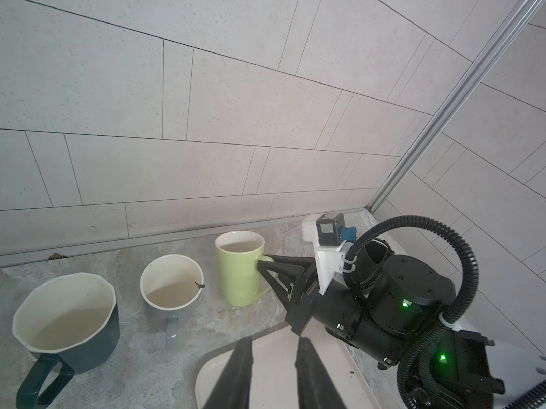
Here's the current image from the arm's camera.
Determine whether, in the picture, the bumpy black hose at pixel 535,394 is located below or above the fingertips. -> below
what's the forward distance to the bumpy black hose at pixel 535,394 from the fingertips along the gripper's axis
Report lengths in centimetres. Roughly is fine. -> 5 centimetres
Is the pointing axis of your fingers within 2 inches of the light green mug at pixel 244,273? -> nope
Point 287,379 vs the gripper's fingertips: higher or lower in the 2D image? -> lower
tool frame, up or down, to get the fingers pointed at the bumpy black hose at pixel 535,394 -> down
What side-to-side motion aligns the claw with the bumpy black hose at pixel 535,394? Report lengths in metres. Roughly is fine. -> right: 0.23 metres
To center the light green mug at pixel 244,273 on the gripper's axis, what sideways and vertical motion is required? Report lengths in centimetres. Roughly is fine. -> left: 4 centimetres / down: 15 centimetres
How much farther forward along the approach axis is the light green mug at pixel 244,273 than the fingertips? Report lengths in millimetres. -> 224 millimetres
